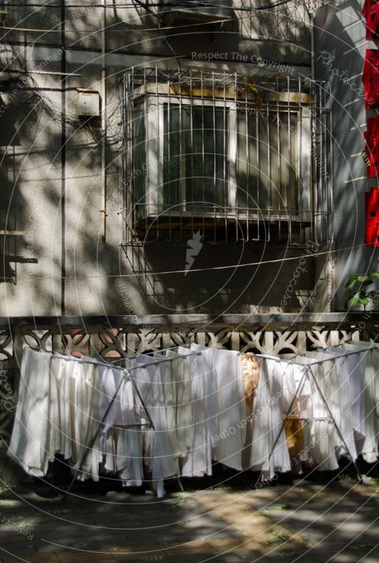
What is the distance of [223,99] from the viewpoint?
1138cm

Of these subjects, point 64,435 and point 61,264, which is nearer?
point 64,435

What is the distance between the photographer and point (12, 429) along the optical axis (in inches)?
329

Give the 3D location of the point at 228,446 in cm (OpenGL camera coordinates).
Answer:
(38, -161, -817)

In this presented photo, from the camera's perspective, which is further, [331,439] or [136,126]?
[136,126]

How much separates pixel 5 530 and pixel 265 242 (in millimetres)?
6101

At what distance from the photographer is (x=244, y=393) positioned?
825 cm

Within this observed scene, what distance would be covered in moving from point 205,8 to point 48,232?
372cm

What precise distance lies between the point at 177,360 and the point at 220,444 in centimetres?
93

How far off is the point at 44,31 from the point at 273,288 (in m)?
4.77

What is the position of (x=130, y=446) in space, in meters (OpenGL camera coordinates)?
(-0.55, -1.55, -7.86)

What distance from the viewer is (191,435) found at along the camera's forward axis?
8161 millimetres

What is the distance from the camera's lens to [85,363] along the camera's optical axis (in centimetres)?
788

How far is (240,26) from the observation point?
12155 mm

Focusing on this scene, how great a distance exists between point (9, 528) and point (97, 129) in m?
6.09

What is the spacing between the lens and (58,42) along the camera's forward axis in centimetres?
1121

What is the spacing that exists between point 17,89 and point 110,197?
6.16 ft

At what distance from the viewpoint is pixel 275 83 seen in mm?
11832

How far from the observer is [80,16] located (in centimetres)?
1136

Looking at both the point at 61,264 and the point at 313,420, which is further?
the point at 61,264

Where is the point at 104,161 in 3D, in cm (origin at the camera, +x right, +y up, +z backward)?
(-116, 164, -1139)
